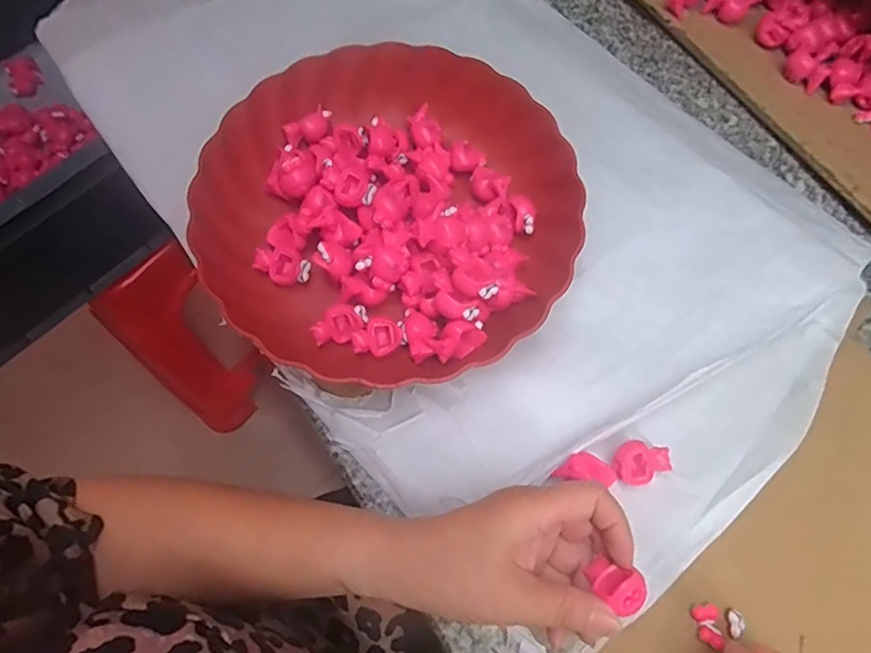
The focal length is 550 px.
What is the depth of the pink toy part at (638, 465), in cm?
33.1
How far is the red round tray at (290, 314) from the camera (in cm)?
36.7
